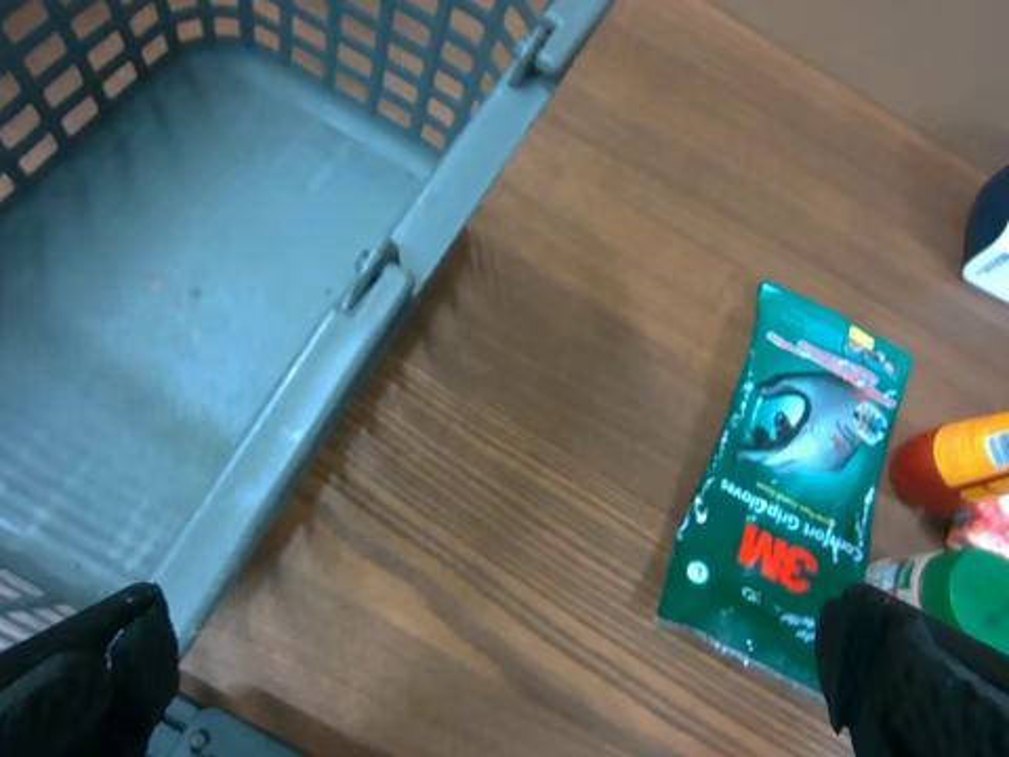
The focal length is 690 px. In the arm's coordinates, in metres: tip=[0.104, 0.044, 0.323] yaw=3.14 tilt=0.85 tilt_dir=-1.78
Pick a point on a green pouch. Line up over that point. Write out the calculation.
Green pouch: pixel (772, 535)
Spot straight below the gripper: (367, 639)
Error right in the image ≈ 0.270 m
Error up in the image ≈ 0.070 m
Image right, in the arm's axes = (cos(yaw), sin(yaw)) = (cos(3.14), sin(3.14)) = (-1.000, 0.002)
Image up, in the arm's axes = (-sin(yaw), cos(yaw)) = (-0.002, -1.000)
Move = error right × image right + error up × image up = 0.270 × (-1.000, 0.002) + 0.070 × (-0.002, -1.000) = (-0.270, -0.069) m
Target = tip + move = (0.104, 0.044) + (-0.270, -0.069) = (-0.166, -0.025) m
Length of the move = √((-0.270)² + (-0.069)²) = 0.279 m
Lined up to begin with (within 0.02 m)? 0.279 ≥ 0.02, so no
